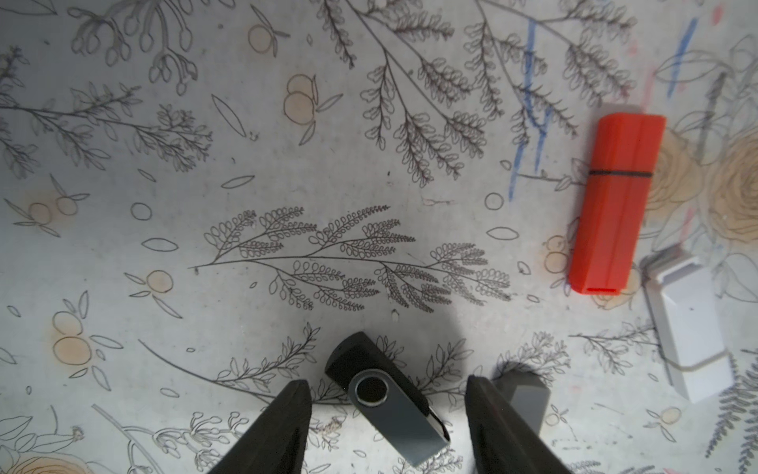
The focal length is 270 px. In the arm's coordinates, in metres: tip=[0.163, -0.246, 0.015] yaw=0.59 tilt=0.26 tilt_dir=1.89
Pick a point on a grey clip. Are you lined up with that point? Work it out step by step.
Grey clip: at (385, 406)
Going straight down, the gripper lands at: (380, 386)
Gap right in the picture ≈ 0.001 m
Gap up in the picture ≈ -0.004 m
Picture right, in the arm's axes = (cos(yaw), sin(yaw)) = (cos(0.59), sin(0.59)) = (0.831, 0.556)
Picture up, in the arm's axes = (-sin(yaw), cos(yaw)) = (-0.556, 0.831)
Move = gap right × picture right + gap up × picture up = 0.001 × (0.831, 0.556) + (-0.004) × (-0.556, 0.831) = (0.003, -0.003) m
Target = tip + move = (0.163, -0.246) + (0.003, -0.003) = (0.166, -0.249) m
Distance to move = √(0.003² + (-0.003)²) = 0.004 m
Lined up (within 0.02 m)? 0.004 < 0.02, so yes
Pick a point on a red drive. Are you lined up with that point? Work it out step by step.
Red drive: at (614, 204)
Going straight down, the gripper lands at: (380, 386)
Gap right in the picture ≈ 0.075 m
Gap up in the picture ≈ 0.060 m
Picture right, in the arm's axes = (cos(yaw), sin(yaw)) = (cos(0.59), sin(0.59)) = (0.831, 0.556)
Picture up, in the arm's axes = (-sin(yaw), cos(yaw)) = (-0.556, 0.831)
Move = gap right × picture right + gap up × picture up = 0.075 × (0.831, 0.556) + 0.060 × (-0.556, 0.831) = (0.029, 0.092) m
Target = tip + move = (0.163, -0.246) + (0.029, 0.092) = (0.192, -0.154) m
Distance to move = √(0.029² + 0.092²) = 0.096 m
Lined up (within 0.02 m)? 0.096 ≥ 0.02, so no
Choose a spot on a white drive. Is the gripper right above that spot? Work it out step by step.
White drive: at (688, 328)
Going straight down, the gripper lands at: (380, 386)
Gap right in the picture ≈ 0.110 m
Gap up in the picture ≈ 0.019 m
Picture right, in the arm's axes = (cos(yaw), sin(yaw)) = (cos(0.59), sin(0.59)) = (0.831, 0.556)
Picture up, in the arm's axes = (-sin(yaw), cos(yaw)) = (-0.556, 0.831)
Move = gap right × picture right + gap up × picture up = 0.110 × (0.831, 0.556) + 0.019 × (-0.556, 0.831) = (0.081, 0.077) m
Target = tip + move = (0.163, -0.246) + (0.081, 0.077) = (0.244, -0.169) m
Distance to move = √(0.081² + 0.077²) = 0.112 m
Lined up (within 0.02 m)? 0.112 ≥ 0.02, so no
